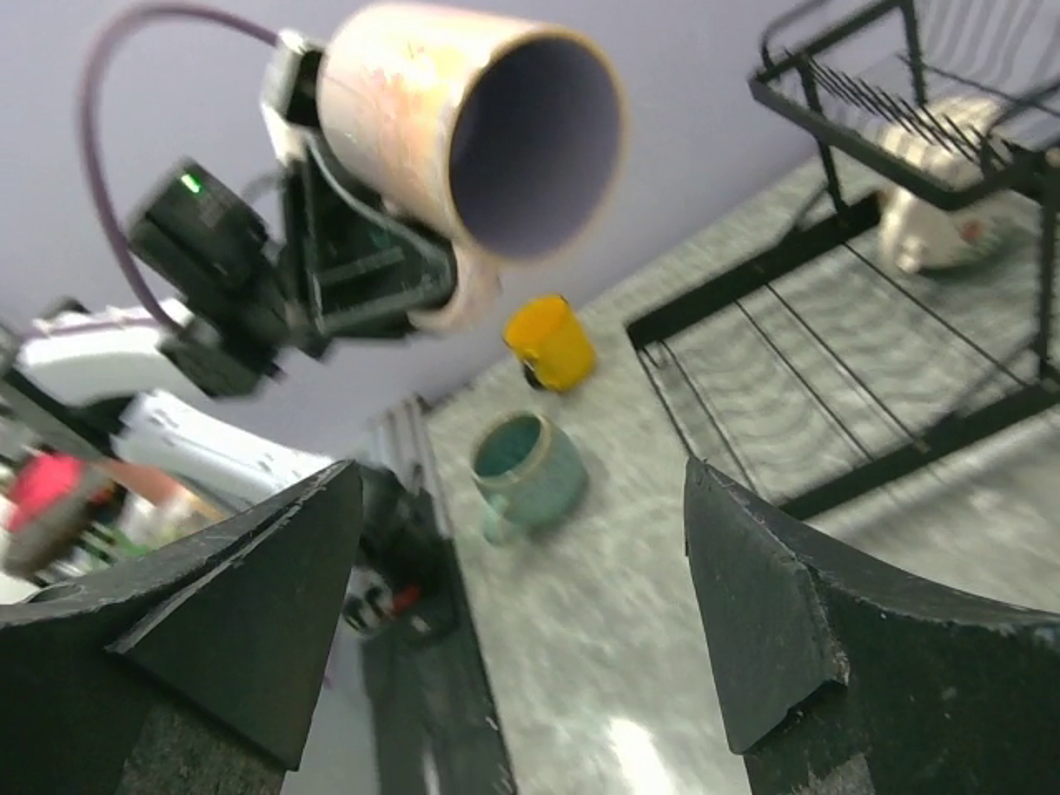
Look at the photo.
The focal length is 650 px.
If the gripper always grabs whichever remaining object is closest to the camera, would it grab the beige cup earlier than the mug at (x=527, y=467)?
yes
Which of the beige cup or the mug sits with a smaller gap to the image's lower border?
the mug
Would a student be correct in claiming the camera is closer to the beige cup than to the mug?
yes
